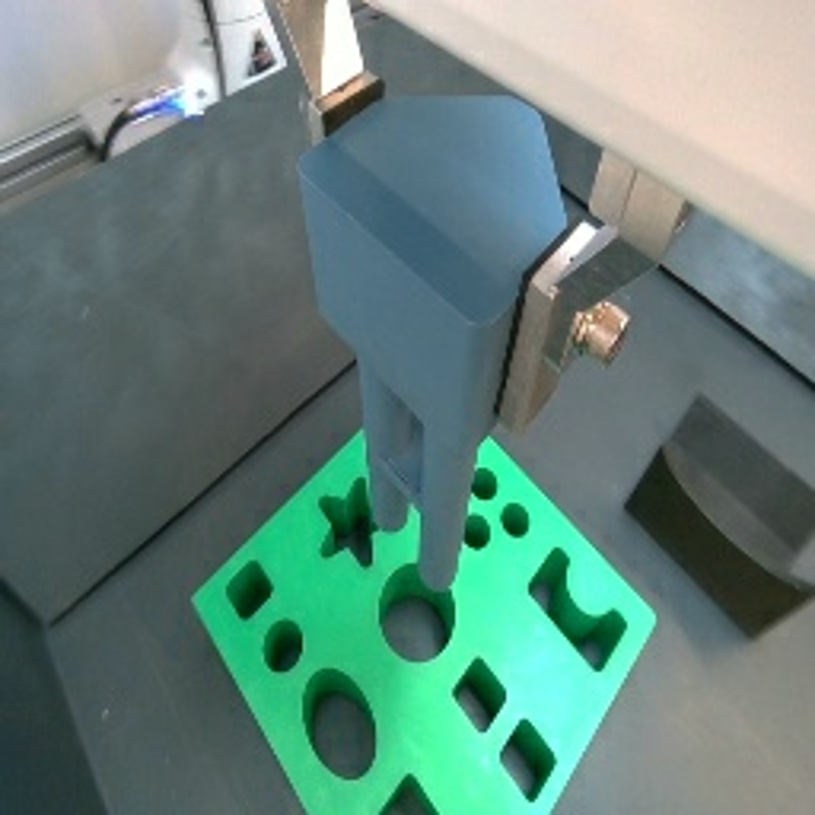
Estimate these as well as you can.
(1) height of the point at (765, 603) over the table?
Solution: 3.7 cm
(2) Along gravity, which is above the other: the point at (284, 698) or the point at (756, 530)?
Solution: the point at (284, 698)
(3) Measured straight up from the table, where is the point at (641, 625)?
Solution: 4.9 cm
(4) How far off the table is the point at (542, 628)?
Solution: 4.9 cm
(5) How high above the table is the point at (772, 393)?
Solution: 0.0 cm
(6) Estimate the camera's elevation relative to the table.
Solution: 38.7 cm
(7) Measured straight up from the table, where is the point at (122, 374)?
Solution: 0.0 cm
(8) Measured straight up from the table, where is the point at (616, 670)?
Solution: 4.9 cm
